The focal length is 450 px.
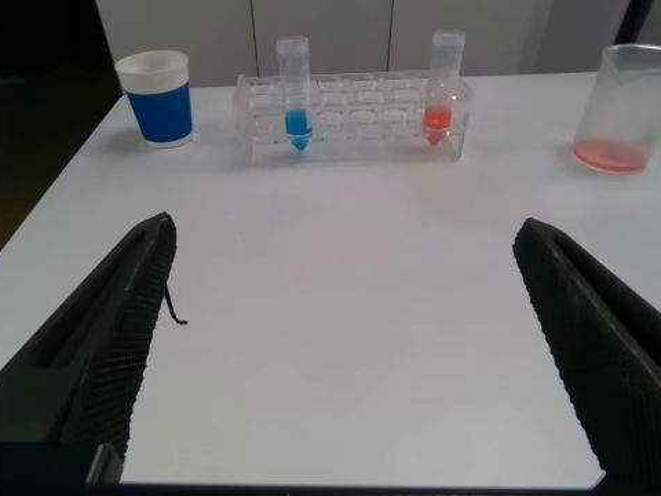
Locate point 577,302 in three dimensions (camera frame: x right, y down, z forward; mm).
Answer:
(50, 11, 93)

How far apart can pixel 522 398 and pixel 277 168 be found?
0.313 metres

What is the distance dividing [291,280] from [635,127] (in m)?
0.361

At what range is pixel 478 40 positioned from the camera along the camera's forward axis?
1.161 m

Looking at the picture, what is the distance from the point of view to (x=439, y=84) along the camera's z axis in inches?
17.74

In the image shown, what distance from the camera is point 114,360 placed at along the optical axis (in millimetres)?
78

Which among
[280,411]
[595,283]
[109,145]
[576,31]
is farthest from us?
[576,31]

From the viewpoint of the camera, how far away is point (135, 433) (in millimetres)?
252

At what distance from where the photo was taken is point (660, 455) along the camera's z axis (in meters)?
0.071

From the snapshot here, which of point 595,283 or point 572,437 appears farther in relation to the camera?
point 572,437

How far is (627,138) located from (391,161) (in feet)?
0.739

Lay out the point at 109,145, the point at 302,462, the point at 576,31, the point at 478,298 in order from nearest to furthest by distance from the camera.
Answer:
the point at 302,462 < the point at 478,298 < the point at 109,145 < the point at 576,31

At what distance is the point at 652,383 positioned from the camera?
7.3cm

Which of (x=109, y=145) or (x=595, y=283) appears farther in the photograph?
(x=109, y=145)

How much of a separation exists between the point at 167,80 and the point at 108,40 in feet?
2.867

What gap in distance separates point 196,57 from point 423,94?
1000mm

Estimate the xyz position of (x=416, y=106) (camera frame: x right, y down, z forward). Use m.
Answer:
(0.087, -0.144, 0.458)

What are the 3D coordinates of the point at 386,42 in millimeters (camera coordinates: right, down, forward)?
(165, -612, 1329)

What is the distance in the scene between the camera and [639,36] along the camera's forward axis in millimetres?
1539

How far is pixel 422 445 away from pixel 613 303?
0.620 feet

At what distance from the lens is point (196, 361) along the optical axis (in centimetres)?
29.0

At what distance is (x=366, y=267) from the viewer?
35.8 cm
